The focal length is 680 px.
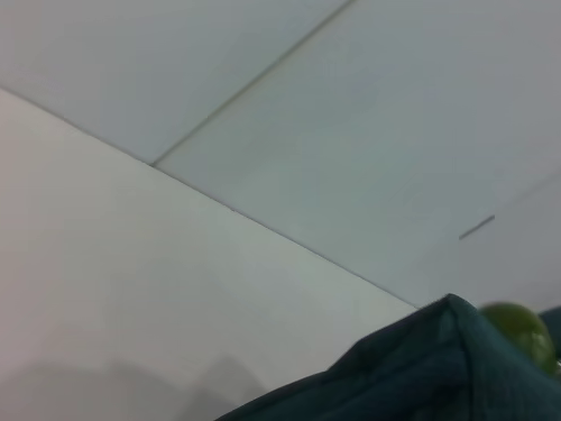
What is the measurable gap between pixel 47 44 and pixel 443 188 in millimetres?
393

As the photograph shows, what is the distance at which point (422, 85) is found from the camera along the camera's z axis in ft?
1.649

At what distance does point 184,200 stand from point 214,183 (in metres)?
0.036

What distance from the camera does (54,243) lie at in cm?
33.6

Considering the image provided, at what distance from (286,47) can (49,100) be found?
14.6cm

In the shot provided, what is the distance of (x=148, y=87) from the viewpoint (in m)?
0.414

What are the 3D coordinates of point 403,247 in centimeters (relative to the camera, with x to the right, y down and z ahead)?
(12.7, 3.8, 71.0)

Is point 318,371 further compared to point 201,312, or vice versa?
point 318,371

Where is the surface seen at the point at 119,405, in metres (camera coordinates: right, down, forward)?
(-0.071, 0.087, 0.307)

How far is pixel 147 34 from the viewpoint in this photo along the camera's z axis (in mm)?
382

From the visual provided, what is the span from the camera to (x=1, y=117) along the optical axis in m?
0.362

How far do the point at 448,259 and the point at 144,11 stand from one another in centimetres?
50.5

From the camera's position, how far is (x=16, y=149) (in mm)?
355

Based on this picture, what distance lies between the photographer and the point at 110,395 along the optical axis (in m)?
0.305

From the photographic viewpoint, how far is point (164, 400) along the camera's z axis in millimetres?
337

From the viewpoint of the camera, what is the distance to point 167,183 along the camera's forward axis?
0.481 meters

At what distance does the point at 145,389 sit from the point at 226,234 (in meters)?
0.199

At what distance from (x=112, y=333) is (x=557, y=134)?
46.1cm

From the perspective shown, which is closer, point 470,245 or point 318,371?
point 318,371

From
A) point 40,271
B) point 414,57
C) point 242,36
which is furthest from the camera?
point 414,57

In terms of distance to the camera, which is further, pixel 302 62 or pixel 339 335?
pixel 339 335

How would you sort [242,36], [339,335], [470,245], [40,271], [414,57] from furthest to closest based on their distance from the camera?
[470,245] → [339,335] → [414,57] → [242,36] → [40,271]

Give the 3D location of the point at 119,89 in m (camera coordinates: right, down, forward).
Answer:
(-0.096, -0.073, 0.408)
